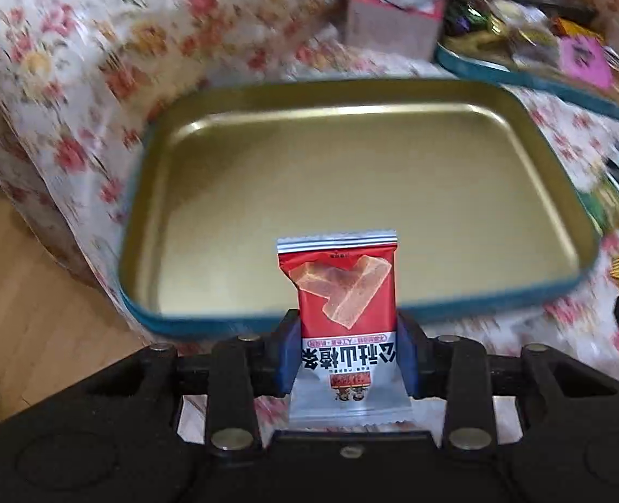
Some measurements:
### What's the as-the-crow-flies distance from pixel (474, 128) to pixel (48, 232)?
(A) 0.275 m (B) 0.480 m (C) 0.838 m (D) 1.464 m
(B)

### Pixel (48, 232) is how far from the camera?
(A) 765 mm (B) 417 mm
(B)

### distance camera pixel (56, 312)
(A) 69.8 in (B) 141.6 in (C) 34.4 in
(C)

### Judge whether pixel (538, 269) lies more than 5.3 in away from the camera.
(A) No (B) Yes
(B)

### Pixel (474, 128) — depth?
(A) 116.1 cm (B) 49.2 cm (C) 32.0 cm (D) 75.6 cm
(C)

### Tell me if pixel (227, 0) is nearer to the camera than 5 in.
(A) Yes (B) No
(B)

